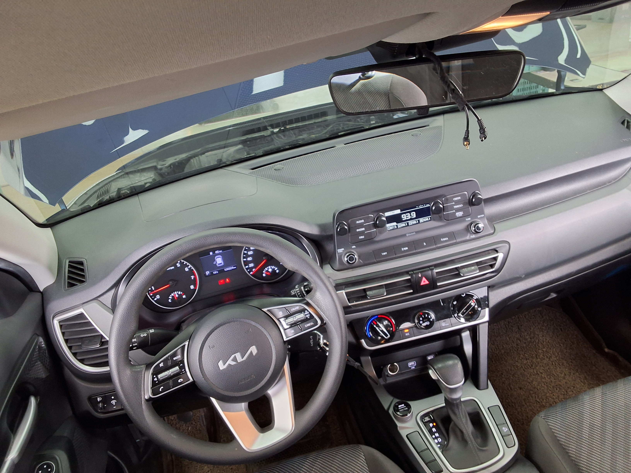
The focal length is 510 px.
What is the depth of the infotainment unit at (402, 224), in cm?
95.0
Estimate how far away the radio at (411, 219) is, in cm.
95.0
